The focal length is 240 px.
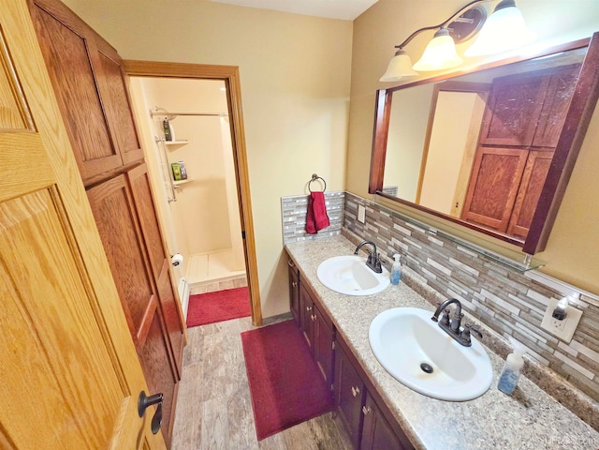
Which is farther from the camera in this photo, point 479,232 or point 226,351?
point 226,351

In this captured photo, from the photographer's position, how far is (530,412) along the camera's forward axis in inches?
30.8

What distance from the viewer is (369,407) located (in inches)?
41.1

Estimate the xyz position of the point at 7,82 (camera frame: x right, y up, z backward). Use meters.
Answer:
(-0.46, 0.22, -0.39)

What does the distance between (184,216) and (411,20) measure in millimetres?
3213

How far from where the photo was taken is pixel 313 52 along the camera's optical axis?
1.68 m

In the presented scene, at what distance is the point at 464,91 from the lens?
3.43ft

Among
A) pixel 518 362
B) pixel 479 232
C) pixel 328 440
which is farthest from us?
pixel 328 440

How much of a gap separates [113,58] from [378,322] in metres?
1.85

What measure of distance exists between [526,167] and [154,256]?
1.87m

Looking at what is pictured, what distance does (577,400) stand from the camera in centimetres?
76

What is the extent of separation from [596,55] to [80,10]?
6.85 ft

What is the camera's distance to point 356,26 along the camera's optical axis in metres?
1.68

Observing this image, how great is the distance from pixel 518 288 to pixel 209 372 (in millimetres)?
1986

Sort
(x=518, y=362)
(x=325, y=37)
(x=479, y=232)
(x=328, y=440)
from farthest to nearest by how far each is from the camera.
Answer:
1. (x=325, y=37)
2. (x=328, y=440)
3. (x=479, y=232)
4. (x=518, y=362)

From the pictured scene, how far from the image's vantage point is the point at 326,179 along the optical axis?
79.7 inches

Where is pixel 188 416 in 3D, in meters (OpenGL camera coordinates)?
(-0.71, -1.23, -1.57)

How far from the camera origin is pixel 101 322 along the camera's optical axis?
1.90 feet

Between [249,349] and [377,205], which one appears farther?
[249,349]

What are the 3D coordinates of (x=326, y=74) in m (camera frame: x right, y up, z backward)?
(0.19, 1.08, -1.76)

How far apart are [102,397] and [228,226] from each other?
324 centimetres

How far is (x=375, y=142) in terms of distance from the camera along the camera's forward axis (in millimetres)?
1635

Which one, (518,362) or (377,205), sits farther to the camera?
(377,205)
